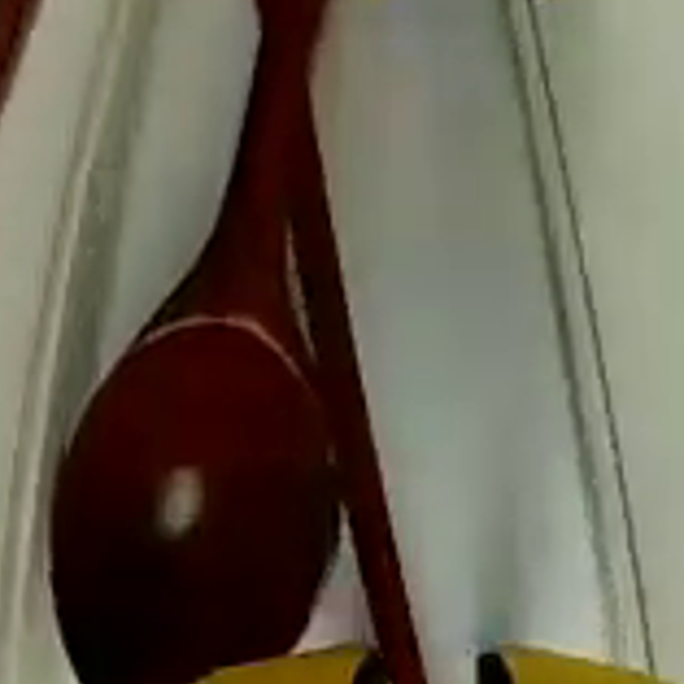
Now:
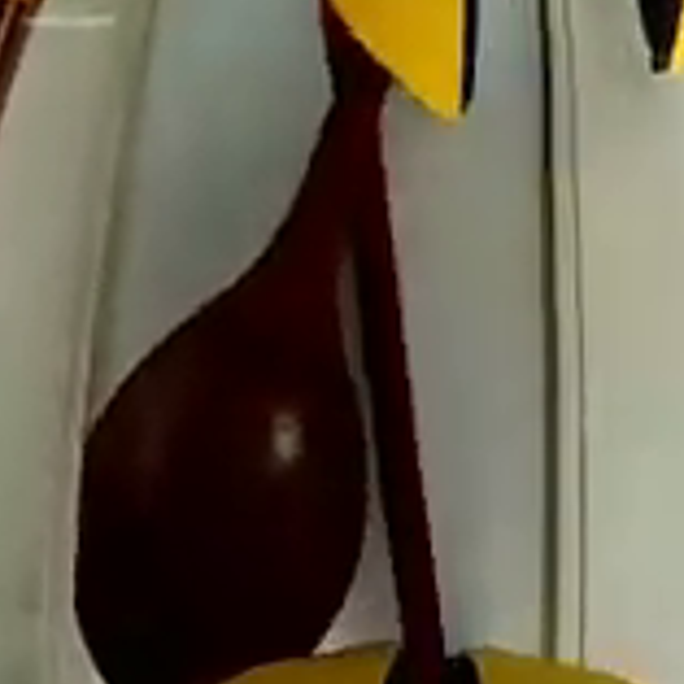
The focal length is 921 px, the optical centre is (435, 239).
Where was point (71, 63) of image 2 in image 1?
[76, 32]
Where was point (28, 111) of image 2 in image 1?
[32, 86]
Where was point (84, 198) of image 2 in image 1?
[80, 181]
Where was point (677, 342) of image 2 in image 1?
out of view
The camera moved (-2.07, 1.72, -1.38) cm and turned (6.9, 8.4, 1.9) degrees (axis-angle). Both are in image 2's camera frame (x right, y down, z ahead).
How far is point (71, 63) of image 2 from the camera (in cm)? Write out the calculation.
Same point in image 1: (76, 32)
Lens distortion: too large to triangulate
Depth ≈ 16.7 cm
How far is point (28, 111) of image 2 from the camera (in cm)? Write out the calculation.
Same point in image 1: (32, 86)
Lens distortion: too large to triangulate
Depth ≈ 16.0 cm
